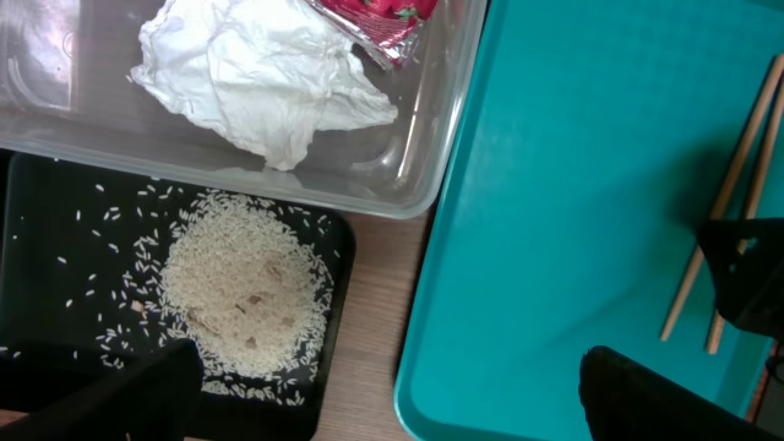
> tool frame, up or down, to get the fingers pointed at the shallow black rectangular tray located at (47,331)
In the tool frame, pointing straight at the shallow black rectangular tray located at (47,331) requires the gripper to move down.
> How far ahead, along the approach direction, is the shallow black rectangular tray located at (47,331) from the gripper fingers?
Something like 16.7 centimeters.
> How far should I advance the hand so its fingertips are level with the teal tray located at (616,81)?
Still 25.0 centimeters.
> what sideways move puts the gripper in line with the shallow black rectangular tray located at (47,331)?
I'd say 27.1 centimeters to the left.
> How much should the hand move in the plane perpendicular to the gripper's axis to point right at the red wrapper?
Move 0.7 centimeters to the left and 7.4 centimeters up to align with the red wrapper.
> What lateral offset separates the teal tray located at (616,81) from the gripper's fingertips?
About 17.2 centimeters to the right.
